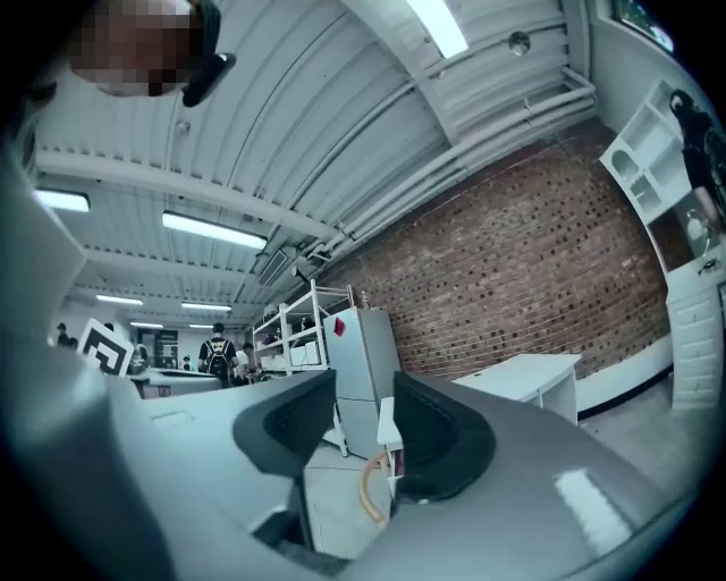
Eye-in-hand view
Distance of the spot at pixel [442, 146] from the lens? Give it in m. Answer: 1.433m
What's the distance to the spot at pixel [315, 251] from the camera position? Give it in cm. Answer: 237.7cm
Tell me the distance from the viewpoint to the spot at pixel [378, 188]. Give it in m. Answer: 1.913m
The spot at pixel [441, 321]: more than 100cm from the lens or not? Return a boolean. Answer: true
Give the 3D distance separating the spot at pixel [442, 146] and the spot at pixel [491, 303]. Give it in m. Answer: 1.667m
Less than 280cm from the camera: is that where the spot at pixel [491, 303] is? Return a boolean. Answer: true
